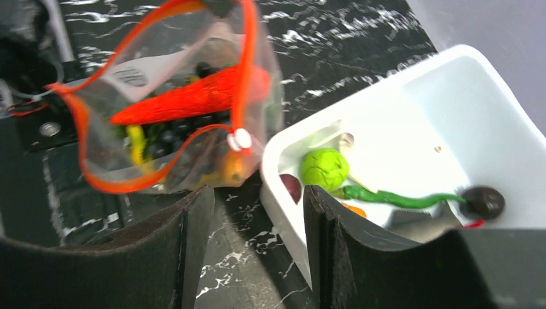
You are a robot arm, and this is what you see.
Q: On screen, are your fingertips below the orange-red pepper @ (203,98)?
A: yes
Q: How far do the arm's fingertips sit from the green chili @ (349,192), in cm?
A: 31.2 cm
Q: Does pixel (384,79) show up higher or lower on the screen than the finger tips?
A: higher
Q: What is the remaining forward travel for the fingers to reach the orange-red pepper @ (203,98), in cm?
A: 10.5 cm
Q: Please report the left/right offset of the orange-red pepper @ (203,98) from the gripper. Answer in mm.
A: 48 mm left
